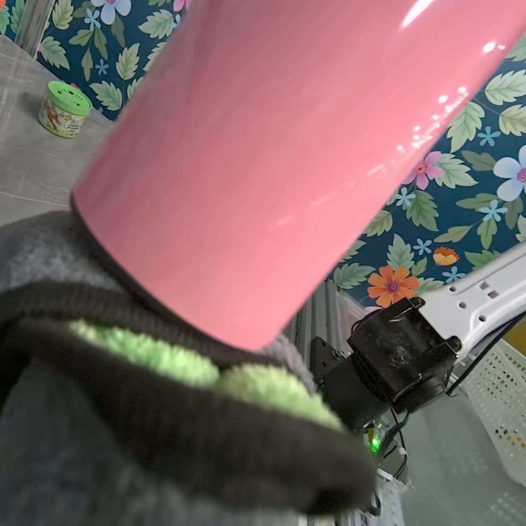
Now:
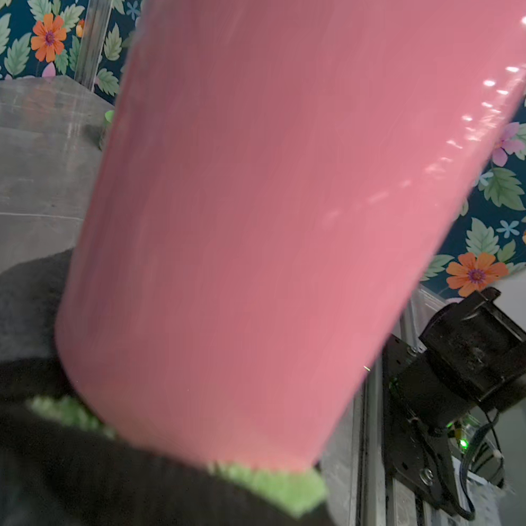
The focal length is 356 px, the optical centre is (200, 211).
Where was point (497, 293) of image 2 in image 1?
[422, 302]
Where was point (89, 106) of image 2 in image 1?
[29, 73]
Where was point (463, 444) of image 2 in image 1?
[375, 443]
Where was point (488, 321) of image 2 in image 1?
[411, 326]
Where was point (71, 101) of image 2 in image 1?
[9, 65]
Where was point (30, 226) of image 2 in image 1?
out of view
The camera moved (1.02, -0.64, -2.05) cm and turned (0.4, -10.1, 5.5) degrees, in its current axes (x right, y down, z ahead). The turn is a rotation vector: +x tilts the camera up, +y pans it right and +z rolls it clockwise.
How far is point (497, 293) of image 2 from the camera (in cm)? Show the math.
In image 1: (422, 302)
Lens distortion: small, but non-square pixels can throw off triangulation
Estimated depth ≈ 34.0 cm
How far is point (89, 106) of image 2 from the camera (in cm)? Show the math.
In image 1: (29, 73)
Lens distortion: small, but non-square pixels can throw off triangulation
Estimated depth ≈ 71.8 cm
